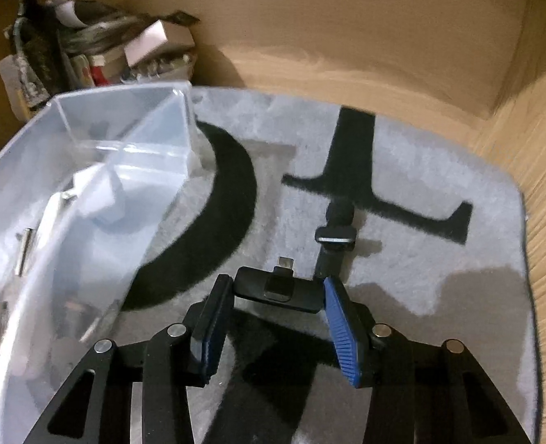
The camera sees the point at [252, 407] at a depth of 10.0 cm.
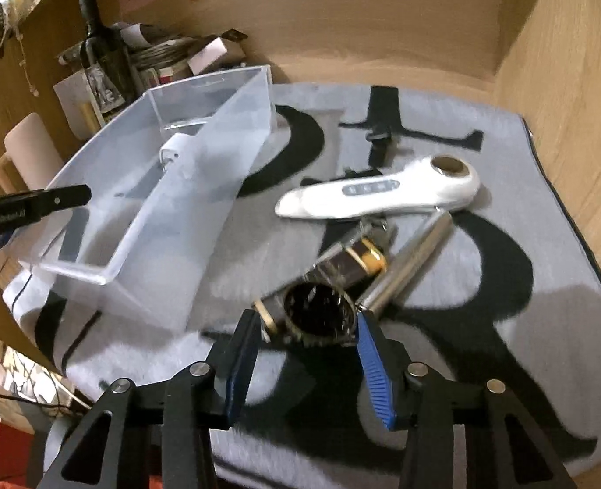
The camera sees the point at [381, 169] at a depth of 22.3 cm.
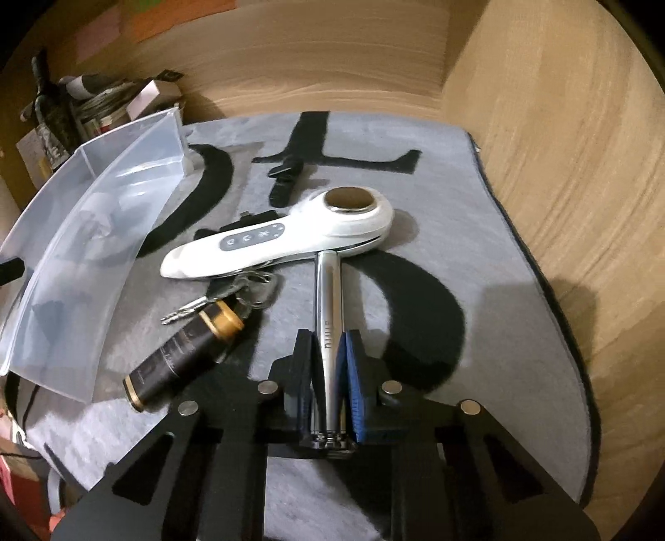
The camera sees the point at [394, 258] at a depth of 15.9 cm.
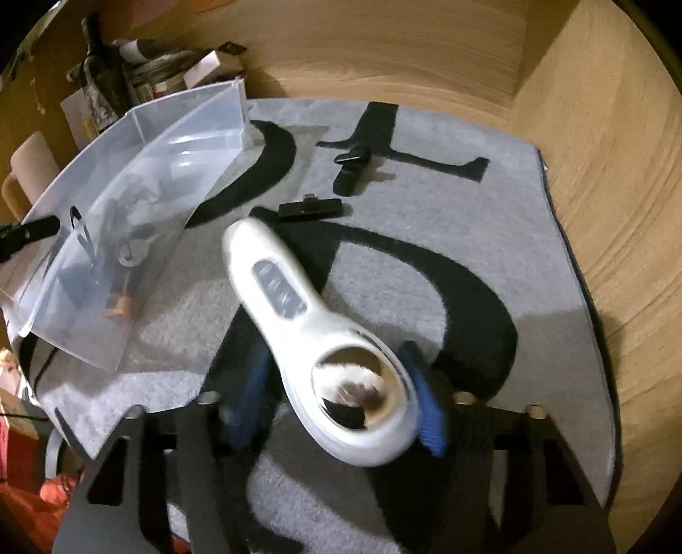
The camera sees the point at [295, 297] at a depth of 11.4 cm.
